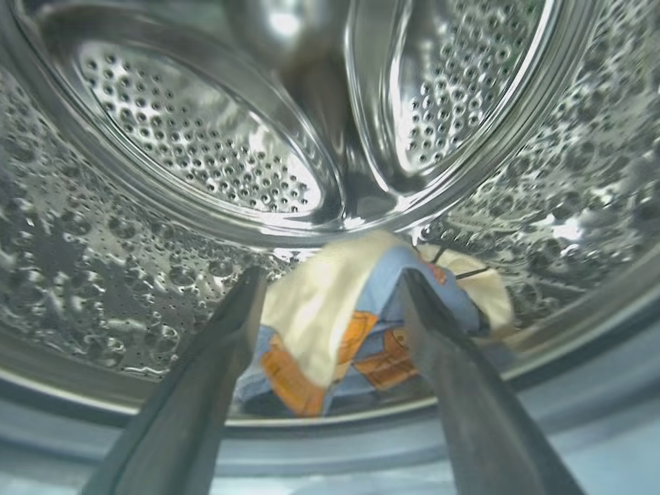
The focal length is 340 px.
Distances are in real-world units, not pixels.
point-to-point distance pixel [252, 84]–pixel [267, 60] ... 2.8 cm
farther from camera (pixel [270, 79] vs pixel [67, 429]) ... pixel [270, 79]
pixel [20, 379]–pixel [16, 391] distance ... 0.6 cm
pixel [252, 84] camera range ... 34.4 cm
